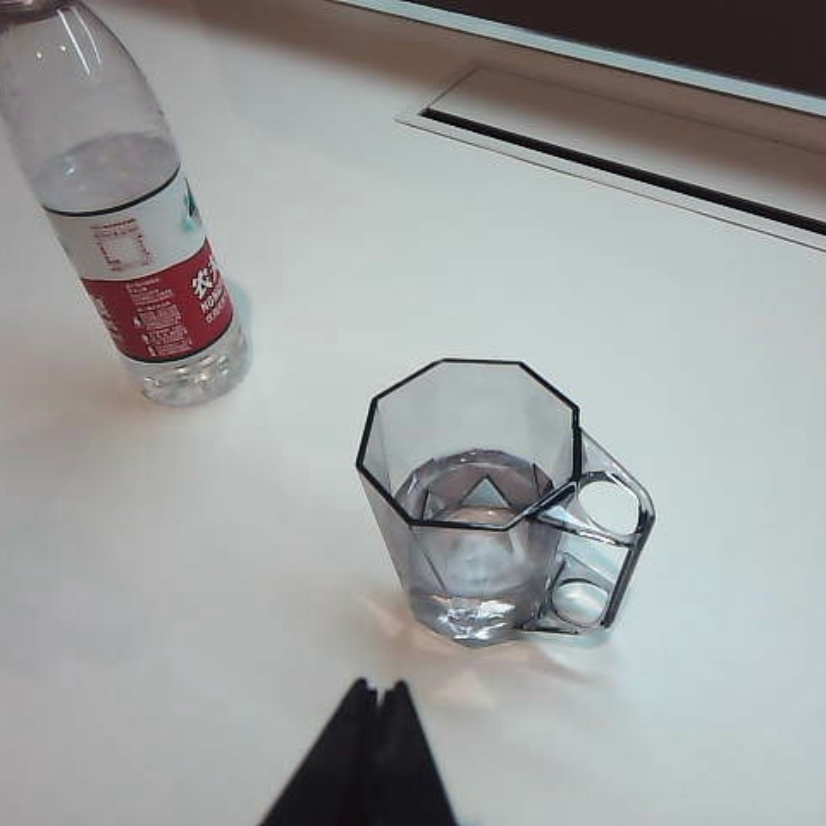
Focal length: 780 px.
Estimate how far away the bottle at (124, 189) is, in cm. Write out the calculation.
Actual size ≈ 5.9 cm
Opposite edges: (49, 220), (181, 167)
Apparent size = √((181 - 49)² + (220 - 167)²) = 142 px
Distance = focal length × actual size / apparent size = 780 × 5.9 / 142 = 32.4 cm
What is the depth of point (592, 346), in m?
0.447
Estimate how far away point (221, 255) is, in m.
0.518
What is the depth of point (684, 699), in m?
0.311
